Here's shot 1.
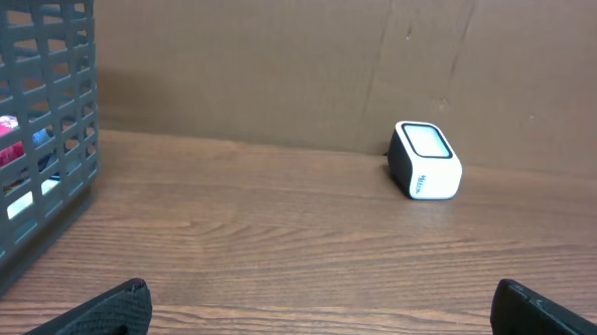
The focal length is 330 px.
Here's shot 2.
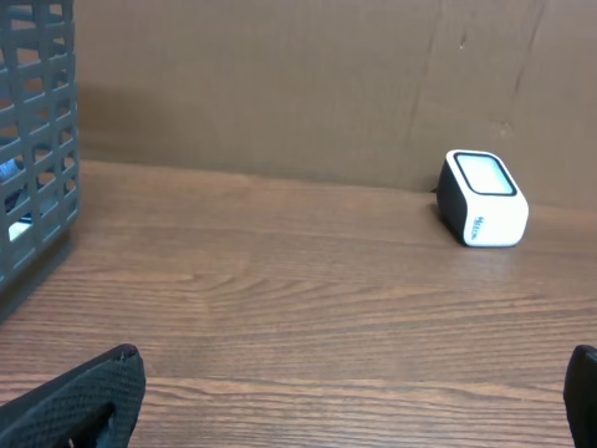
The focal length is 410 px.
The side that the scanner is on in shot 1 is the right.
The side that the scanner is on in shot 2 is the right.
